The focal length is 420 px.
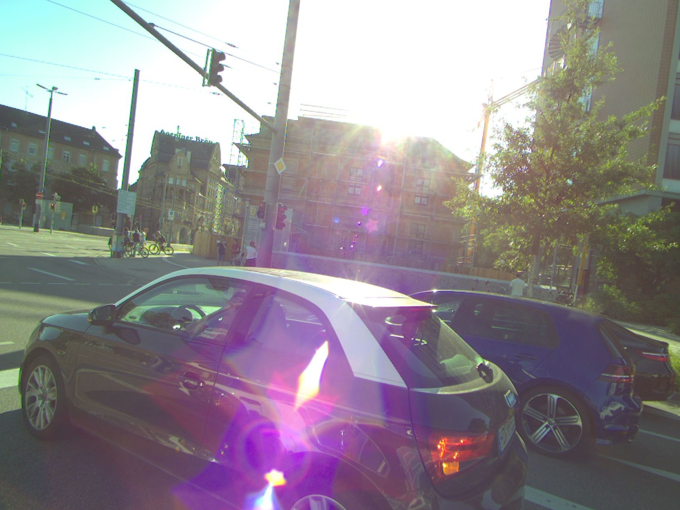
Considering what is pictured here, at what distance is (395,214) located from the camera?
37865mm

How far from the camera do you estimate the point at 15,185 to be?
247 feet

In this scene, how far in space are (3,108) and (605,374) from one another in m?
99.7

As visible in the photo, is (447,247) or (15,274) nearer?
(15,274)

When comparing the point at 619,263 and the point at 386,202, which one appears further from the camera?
the point at 386,202

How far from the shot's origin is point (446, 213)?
38.0m

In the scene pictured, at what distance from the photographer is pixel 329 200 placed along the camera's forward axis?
3758cm

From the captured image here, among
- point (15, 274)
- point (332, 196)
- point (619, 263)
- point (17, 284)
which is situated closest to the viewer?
point (17, 284)

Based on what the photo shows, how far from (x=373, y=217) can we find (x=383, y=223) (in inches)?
40.3

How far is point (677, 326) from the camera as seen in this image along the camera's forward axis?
1856 cm

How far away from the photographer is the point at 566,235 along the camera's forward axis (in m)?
9.18

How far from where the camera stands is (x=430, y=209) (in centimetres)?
3808

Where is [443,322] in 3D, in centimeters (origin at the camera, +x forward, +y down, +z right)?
(280, 44, 70)

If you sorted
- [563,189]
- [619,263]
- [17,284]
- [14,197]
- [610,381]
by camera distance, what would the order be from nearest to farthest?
[610,381] < [563,189] < [17,284] < [619,263] < [14,197]

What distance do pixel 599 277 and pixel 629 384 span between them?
82.0 feet

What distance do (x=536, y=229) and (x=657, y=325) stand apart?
18.1 meters

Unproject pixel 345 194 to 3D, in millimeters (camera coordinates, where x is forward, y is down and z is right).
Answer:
(37569, -5159, 494)

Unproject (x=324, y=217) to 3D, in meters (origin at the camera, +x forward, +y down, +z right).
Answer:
(37.54, -3.22, -1.34)

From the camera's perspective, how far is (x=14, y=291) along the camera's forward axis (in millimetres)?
9578

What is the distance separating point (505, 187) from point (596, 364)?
20.2 feet

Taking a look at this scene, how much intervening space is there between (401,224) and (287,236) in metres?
13.0

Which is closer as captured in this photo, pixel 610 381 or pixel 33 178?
pixel 610 381

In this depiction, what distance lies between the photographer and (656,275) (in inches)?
959
